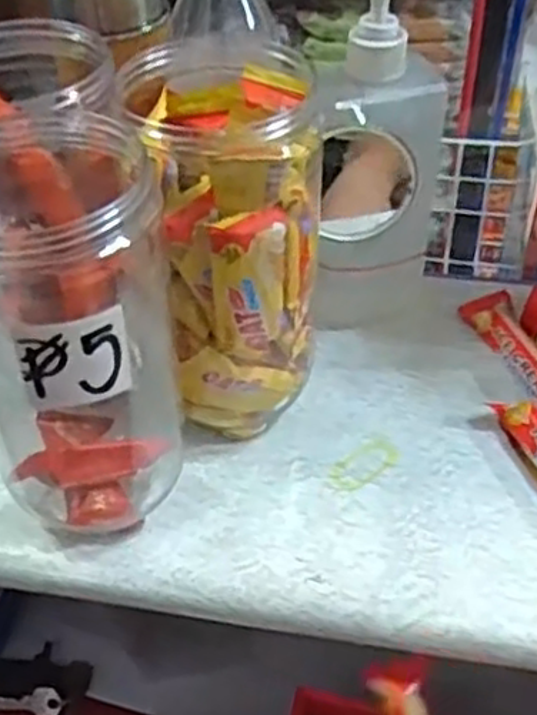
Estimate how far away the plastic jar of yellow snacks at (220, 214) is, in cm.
45.0
